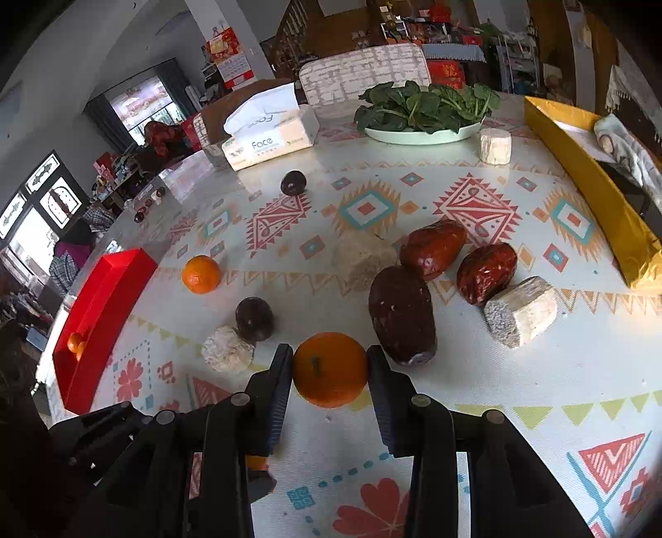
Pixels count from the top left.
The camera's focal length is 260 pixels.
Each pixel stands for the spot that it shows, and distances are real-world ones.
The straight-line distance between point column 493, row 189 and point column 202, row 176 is five hundred millimetres.
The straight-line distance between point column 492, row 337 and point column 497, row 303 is twenty-three millimetres.
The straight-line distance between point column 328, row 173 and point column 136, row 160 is three thousand six hundred eleven millimetres.
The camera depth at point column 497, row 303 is ninety-seven millimetres.
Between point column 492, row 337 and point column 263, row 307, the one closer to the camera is point column 492, row 337.
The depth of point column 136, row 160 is two thousand three hundred forty-four millimetres.
